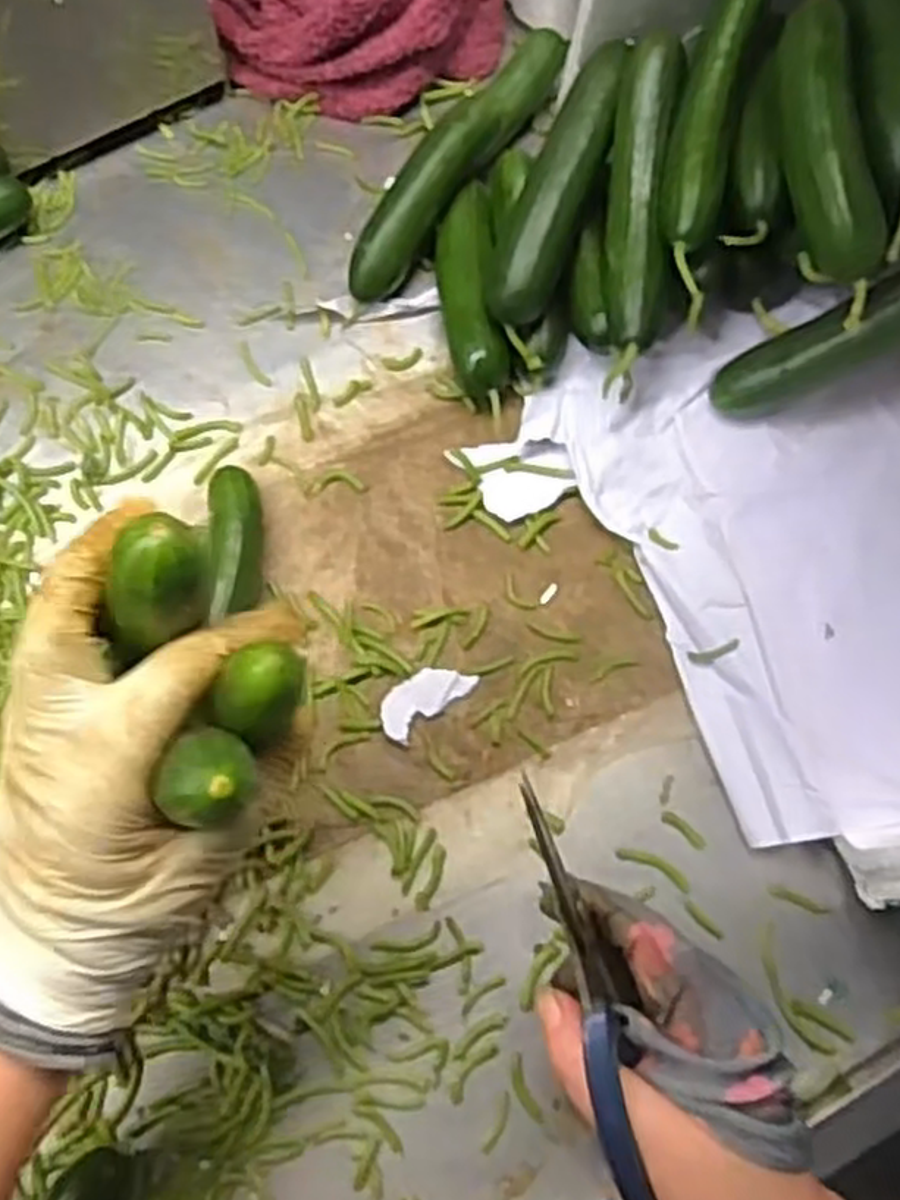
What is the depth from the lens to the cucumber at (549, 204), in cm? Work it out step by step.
Edges: (614, 40), (505, 327)
Physical size across the view ≈ 15.4 cm
Size in pixels = √((614 − 505)² + (327 − 40)²) = 307 px
Focal length ≈ 1010 px
Depth = focal length × physical size / size in pixels = 1010 × 15.4 / 307 = 50.7 cm
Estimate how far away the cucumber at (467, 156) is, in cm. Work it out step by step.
Edges: (554, 31), (348, 292)
Physical size across the view ≈ 18.5 cm
Size in pixels = √((554 − 348)² + (292 − 31)²) = 333 px
Depth = focal length × physical size / size in pixels = 1010 × 18.5 / 333 = 56.1 cm
